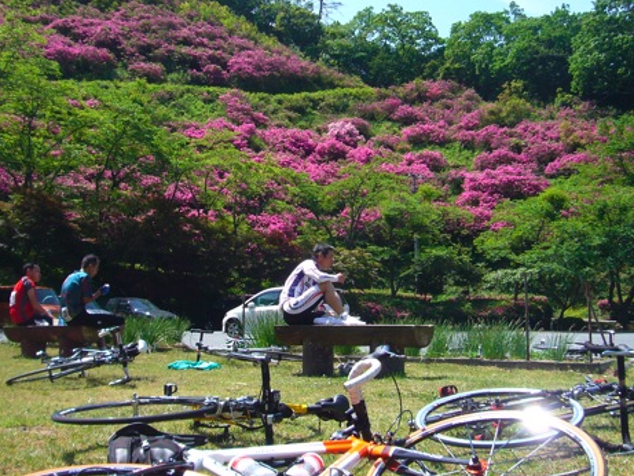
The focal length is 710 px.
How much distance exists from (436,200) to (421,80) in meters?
21.7

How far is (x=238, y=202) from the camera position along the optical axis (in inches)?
960

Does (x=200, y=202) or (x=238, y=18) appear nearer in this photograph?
(x=200, y=202)

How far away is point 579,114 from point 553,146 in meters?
10.1

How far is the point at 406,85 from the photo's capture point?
47767 millimetres

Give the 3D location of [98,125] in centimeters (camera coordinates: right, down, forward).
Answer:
(-721, -370, 2330)

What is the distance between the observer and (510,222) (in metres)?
26.2

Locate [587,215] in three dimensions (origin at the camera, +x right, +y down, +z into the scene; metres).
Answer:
(8.44, -0.71, 22.15)

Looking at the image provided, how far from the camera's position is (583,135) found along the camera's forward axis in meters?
34.8

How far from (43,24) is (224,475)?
47503 mm

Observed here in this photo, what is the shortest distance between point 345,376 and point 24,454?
4.50 meters

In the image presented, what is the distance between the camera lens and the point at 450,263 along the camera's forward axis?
24188 mm

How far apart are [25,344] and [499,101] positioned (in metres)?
39.8

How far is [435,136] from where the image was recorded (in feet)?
130

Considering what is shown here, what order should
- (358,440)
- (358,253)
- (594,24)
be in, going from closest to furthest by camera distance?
(358,440)
(358,253)
(594,24)

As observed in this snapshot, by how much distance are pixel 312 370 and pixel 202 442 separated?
482cm

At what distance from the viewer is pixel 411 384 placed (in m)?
7.50

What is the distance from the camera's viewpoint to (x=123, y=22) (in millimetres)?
46482

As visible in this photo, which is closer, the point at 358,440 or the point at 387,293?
the point at 358,440

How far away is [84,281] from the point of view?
8371 millimetres

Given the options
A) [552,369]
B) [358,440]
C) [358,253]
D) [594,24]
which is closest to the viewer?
[358,440]

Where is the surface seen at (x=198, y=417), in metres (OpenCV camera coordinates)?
(-0.65, 0.99, 3.91)
